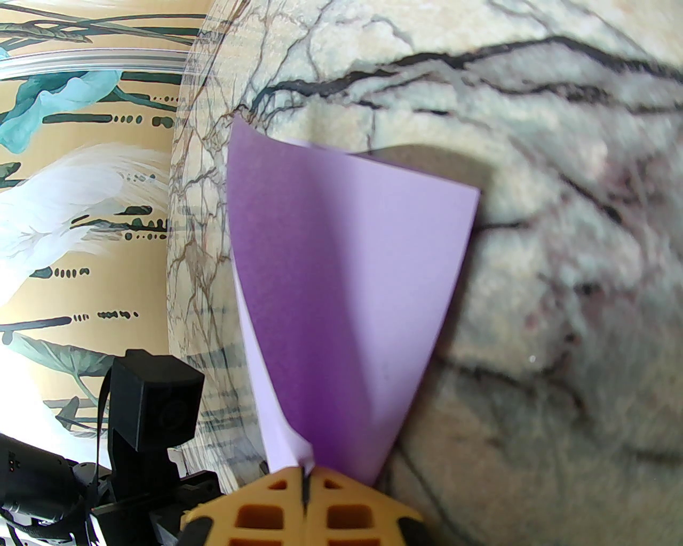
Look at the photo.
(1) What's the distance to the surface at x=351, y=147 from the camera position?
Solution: around 92 millimetres
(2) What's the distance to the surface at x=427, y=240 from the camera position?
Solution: around 67 millimetres
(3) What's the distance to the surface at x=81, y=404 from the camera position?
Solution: around 579 millimetres
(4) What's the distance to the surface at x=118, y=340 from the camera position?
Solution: around 602 millimetres
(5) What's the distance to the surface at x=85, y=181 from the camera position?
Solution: around 523 millimetres
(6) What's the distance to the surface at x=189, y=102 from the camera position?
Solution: around 384 millimetres
